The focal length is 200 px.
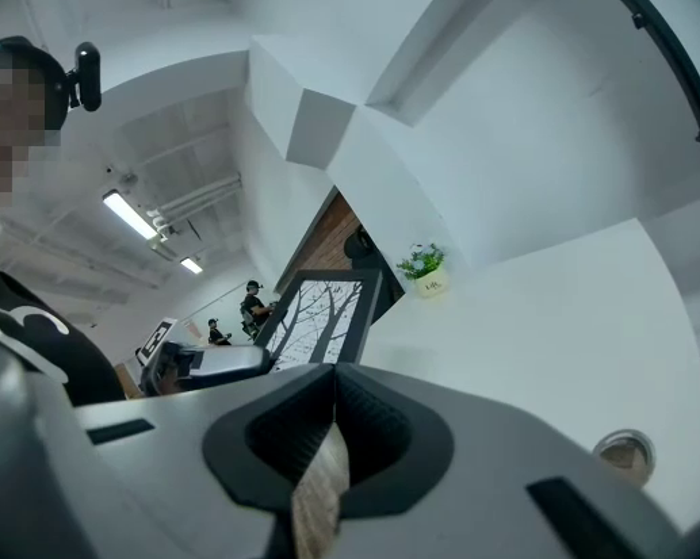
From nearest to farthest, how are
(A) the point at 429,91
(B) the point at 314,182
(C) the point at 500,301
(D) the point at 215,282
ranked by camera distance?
(C) the point at 500,301
(A) the point at 429,91
(B) the point at 314,182
(D) the point at 215,282

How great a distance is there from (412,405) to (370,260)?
112.7 cm

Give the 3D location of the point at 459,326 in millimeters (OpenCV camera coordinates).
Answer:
(253, 111, 440)

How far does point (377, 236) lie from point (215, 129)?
233.1 cm

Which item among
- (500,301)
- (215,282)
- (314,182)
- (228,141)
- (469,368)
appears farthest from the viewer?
(215,282)

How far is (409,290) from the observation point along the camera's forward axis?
938mm

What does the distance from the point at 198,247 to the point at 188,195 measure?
1.790m

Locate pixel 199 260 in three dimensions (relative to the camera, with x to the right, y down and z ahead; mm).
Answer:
(-3535, -415, 4136)

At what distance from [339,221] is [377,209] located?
681mm

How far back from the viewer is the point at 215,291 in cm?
457.7

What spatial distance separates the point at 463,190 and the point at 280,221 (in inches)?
72.82

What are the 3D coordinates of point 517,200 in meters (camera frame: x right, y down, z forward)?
(0.563, -0.254, 0.549)

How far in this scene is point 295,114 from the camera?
2.116 ft

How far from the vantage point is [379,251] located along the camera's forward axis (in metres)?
1.040

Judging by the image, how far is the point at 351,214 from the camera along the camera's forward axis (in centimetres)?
135.5

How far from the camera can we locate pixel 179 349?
0.177 meters

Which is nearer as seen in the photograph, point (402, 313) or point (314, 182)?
point (402, 313)

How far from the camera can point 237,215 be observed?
3.605m

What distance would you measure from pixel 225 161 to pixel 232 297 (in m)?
3.430

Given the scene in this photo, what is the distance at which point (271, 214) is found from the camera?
2192 mm

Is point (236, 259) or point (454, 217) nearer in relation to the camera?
point (454, 217)

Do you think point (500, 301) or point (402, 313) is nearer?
point (500, 301)

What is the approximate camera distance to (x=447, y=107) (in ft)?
1.785
